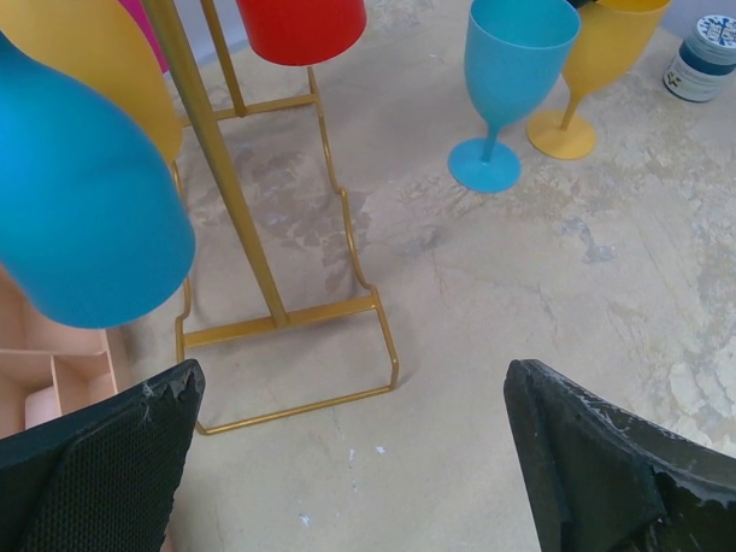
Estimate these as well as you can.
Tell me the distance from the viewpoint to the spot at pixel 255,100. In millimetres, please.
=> 579 millimetres, roughly.
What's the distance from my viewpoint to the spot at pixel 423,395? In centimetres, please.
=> 40.4 centimetres from the camera.
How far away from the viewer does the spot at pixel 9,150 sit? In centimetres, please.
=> Maybe 17.7 centimetres.
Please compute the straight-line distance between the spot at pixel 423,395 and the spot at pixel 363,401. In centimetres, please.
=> About 4.7 centimetres apart.
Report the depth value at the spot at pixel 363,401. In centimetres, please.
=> 40.2 centimetres, roughly.
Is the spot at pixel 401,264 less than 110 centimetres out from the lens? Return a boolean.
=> true
